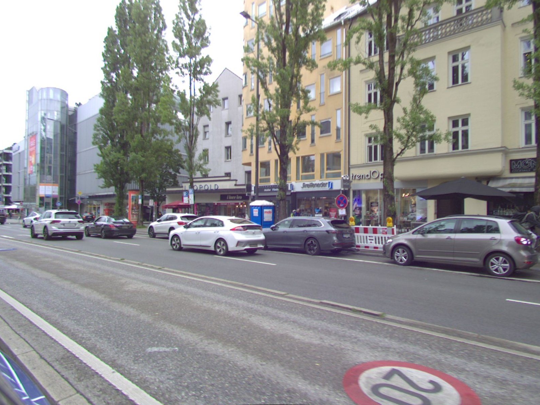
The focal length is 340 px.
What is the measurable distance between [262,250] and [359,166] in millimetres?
14015

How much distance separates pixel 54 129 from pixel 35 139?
5.18 metres

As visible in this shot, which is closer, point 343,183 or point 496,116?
point 496,116

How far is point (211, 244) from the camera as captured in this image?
12520mm

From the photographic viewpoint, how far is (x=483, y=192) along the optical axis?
13.1 meters

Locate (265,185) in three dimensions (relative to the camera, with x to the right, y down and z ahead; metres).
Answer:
(-0.40, -1.50, 30.91)

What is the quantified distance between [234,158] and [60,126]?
39.0 m

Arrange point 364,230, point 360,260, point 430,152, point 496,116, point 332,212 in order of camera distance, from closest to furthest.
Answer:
1. point 360,260
2. point 364,230
3. point 496,116
4. point 430,152
5. point 332,212

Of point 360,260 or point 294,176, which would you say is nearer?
point 360,260

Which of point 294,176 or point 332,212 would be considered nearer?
point 332,212

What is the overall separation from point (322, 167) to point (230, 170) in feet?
62.8

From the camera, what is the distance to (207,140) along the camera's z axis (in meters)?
46.1

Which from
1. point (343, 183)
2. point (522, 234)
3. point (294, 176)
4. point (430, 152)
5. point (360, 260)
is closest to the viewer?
point (522, 234)

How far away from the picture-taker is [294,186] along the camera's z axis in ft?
93.1

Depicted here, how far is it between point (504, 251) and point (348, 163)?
54.7 feet

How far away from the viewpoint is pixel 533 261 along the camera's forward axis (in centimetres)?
831

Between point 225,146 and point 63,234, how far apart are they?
2831cm

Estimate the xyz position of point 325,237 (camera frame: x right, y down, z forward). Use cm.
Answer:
(205, 125, 1247)

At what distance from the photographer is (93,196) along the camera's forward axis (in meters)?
59.5

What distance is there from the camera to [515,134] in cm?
1778

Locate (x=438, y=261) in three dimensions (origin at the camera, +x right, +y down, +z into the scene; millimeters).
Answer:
(4899, 1653, 9660)

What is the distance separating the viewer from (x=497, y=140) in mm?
17580

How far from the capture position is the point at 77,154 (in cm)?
6345
